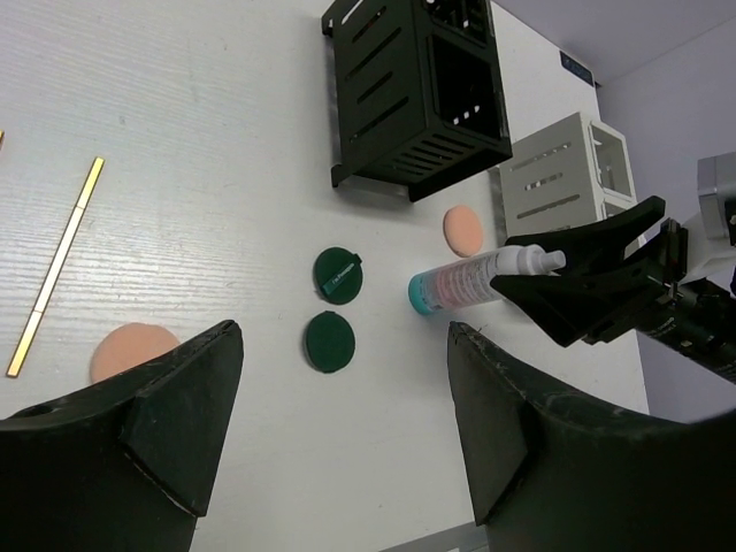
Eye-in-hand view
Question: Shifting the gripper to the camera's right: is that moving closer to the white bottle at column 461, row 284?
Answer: yes

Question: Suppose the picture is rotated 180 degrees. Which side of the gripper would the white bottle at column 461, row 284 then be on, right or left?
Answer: left

